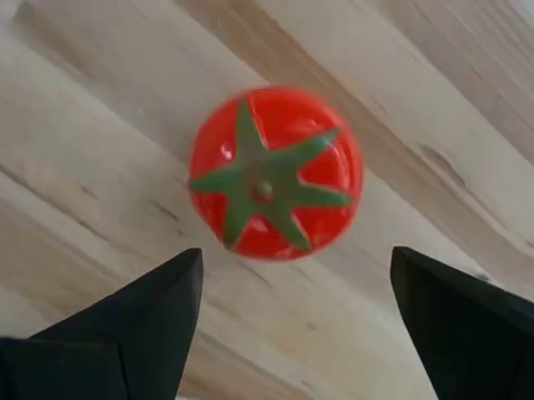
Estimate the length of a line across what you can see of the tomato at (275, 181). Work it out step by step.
Real size ~ 5.1 cm
Endpoints: (275, 87), (275, 259)
Size in pixels = 259 - 87 = 172 px
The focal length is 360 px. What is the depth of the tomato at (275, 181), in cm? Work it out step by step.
Depth = focal length * real size / size in pixels = 360 * 5.1 / 172 = 10.7 cm
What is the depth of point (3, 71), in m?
0.127
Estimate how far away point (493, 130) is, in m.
0.145
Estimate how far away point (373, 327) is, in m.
0.169
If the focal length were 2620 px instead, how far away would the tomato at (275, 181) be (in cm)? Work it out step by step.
Depth = focal length * real size / size in pixels = 2620 * 5.1 / 172 = 77.7 cm
